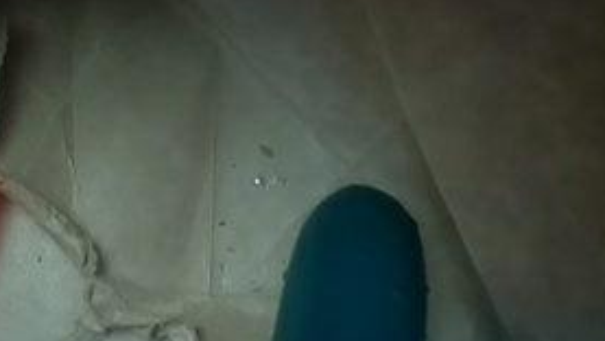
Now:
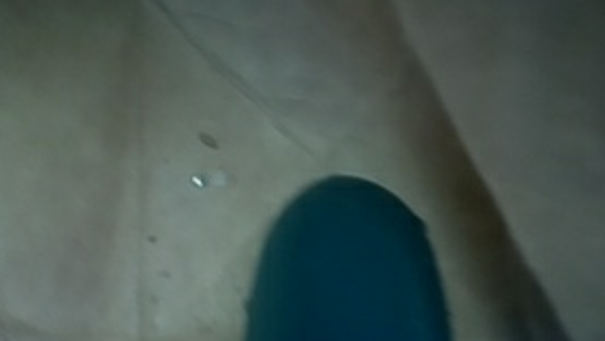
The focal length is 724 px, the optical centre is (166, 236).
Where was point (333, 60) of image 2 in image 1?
[359, 95]
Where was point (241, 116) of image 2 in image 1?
[291, 133]
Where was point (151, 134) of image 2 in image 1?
[223, 147]
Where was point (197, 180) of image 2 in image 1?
[257, 180]
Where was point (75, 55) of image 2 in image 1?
[169, 89]
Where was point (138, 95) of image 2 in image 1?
[215, 117]
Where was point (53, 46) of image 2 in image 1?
[154, 83]
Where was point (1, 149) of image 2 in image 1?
[116, 159]
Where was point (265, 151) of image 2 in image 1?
[308, 160]
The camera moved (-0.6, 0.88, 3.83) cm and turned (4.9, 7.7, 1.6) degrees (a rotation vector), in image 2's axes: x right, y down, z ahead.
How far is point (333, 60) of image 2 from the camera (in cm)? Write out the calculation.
Same point in image 1: (359, 95)
Lens distortion: small
Corrected for the turn = (359, 95) rotated by (-4.9, -7.7, -1.6) degrees = (253, 157)
Disparity in y = 157 - 60 = 97 px
Pixels from centre = 157 - 236 = -79 px
Depth = (focal length × move down - pixels from centre × move ahead) / disparity = (724 × 0.88 - (-79) × 3.83) / 97 = (637.12 - (-302.57)) / 97 = 939.69 / 97 = 9.7 cm
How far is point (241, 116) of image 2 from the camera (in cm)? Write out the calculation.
Same point in image 1: (291, 133)
Lens distortion: small
Corrected for the turn = (291, 133) rotated by (-4.9, -7.7, -1.6) degrees = (190, 195)
Disparity in y = 195 - 116 = 79 px
Pixels from centre = 195 - 236 = -41 px
Depth = (focal length × move down - pixels from centre × move ahead) / disparity = (724 × 0.88 - (-41) × 3.83) / 79 = (637.12 - (-157.03)) / 79 = 794.15 / 79 = 10.1 cm
